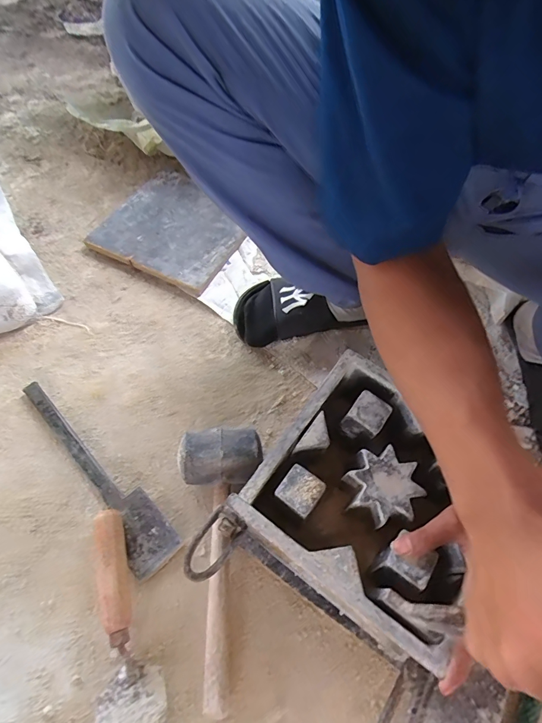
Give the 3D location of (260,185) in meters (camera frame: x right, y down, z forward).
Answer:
(-0.012, -0.196, 0.428)

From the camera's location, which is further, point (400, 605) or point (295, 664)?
point (295, 664)

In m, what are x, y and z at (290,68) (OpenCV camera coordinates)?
(0.018, -0.273, 0.359)

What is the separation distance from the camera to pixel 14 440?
0.530 meters

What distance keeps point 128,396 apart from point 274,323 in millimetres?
245

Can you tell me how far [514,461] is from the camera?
0.776 ft

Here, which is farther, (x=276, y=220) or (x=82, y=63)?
(x=82, y=63)

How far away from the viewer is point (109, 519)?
0.446 m

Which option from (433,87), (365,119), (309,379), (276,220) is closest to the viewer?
(433,87)

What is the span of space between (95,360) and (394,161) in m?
0.507

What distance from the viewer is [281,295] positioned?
1.982 feet

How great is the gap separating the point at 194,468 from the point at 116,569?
13.4 centimetres

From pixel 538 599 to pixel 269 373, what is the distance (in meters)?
0.449

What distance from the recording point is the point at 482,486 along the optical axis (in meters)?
0.235

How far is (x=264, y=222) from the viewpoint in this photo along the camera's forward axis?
0.469 metres

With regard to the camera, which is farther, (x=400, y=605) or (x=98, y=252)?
(x=98, y=252)

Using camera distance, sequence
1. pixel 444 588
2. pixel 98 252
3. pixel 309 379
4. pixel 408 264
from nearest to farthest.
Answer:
1. pixel 408 264
2. pixel 444 588
3. pixel 309 379
4. pixel 98 252

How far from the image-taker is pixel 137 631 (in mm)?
434

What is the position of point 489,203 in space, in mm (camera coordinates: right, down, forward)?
(233, -168, 411)

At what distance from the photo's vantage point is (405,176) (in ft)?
0.857

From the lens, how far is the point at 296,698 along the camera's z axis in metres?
0.412

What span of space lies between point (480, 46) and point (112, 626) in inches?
21.63

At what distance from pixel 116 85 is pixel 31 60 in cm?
26.2
